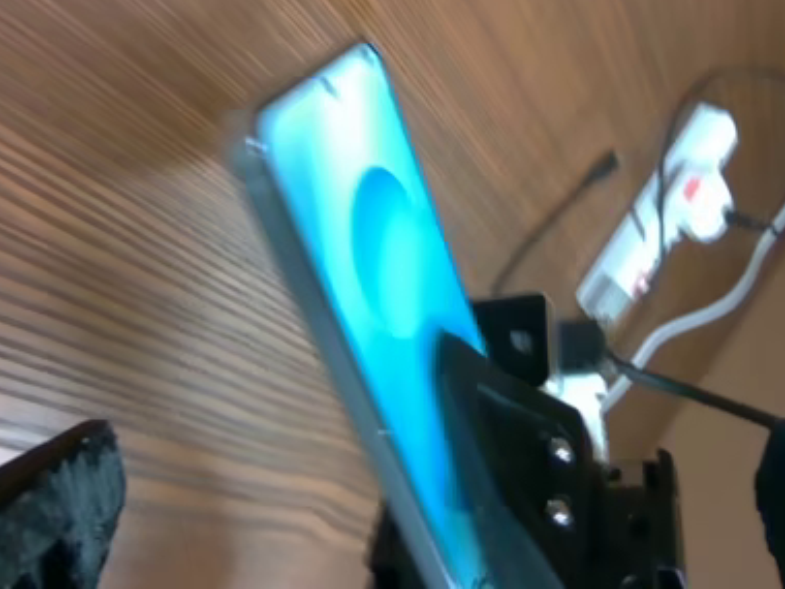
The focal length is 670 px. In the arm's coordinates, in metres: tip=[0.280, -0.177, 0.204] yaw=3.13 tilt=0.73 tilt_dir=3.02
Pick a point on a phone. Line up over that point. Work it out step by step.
Phone: pixel (323, 162)
Going straight down, the gripper lands at: (35, 75)
Offset right in the image ≈ 0.023 m
Offset up in the image ≈ 0.015 m (as if seen from straight overhead; perspective puts the point's pixel below the landing spot)
Image right, in the arm's axes = (cos(yaw), sin(yaw)) = (cos(3.13), sin(3.13)) = (-1.000, 0.012)
Image up, in the arm's axes = (-sin(yaw), cos(yaw)) = (-0.012, -1.000)
Move = offset right · image right + offset up · image up = 0.023 · (-1.000, 0.012) + 0.015 · (-0.012, -1.000) = (-0.023, -0.015) m
New position = tip + move = (0.280, -0.177) + (-0.023, -0.015) = (0.257, -0.192) m
Length of the move = √((-0.023)² + (-0.015)²) = 0.027 m
Lined up to begin with (within 0.02 m)? 0.027 ≥ 0.02, so no
